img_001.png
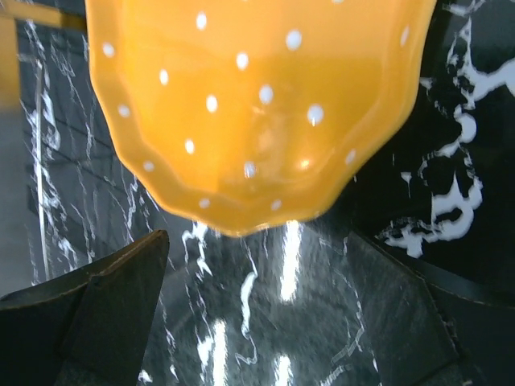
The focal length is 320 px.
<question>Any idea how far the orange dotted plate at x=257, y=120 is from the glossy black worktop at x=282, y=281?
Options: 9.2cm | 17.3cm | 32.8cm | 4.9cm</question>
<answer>9.2cm</answer>
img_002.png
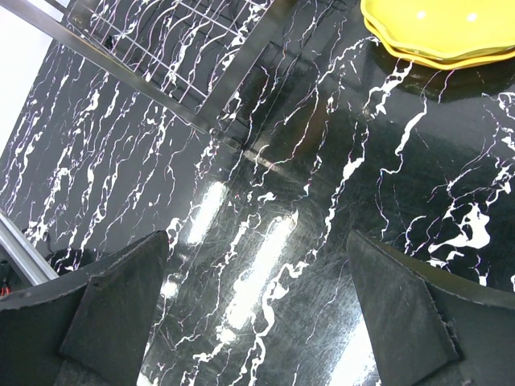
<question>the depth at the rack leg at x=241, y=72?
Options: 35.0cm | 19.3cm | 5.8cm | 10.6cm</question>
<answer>35.0cm</answer>
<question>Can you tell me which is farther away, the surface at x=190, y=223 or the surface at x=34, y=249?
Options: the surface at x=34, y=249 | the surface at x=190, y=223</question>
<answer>the surface at x=34, y=249</answer>
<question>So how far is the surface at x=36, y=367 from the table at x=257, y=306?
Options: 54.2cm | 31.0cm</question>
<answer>31.0cm</answer>
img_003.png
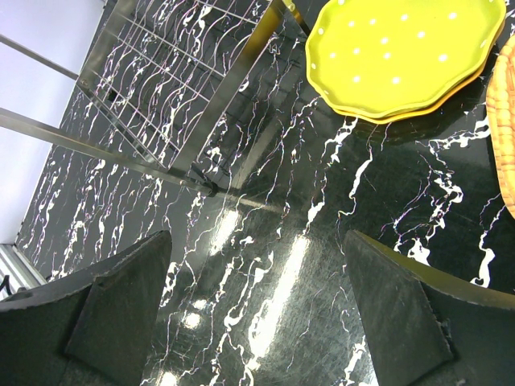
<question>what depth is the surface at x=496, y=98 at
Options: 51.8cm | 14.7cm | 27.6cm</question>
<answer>27.6cm</answer>
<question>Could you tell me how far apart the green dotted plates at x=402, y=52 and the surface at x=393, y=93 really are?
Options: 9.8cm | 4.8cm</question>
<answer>4.8cm</answer>
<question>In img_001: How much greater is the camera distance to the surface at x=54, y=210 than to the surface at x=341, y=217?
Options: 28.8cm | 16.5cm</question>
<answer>16.5cm</answer>
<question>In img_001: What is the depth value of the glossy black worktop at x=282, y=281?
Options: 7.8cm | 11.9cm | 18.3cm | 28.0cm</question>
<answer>18.3cm</answer>
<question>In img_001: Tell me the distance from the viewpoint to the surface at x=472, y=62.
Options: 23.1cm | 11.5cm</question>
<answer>11.5cm</answer>
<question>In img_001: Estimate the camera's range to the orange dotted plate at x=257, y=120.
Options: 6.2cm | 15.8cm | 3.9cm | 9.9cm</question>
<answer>15.8cm</answer>
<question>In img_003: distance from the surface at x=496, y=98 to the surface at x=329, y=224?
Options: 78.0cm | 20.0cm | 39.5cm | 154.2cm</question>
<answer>20.0cm</answer>
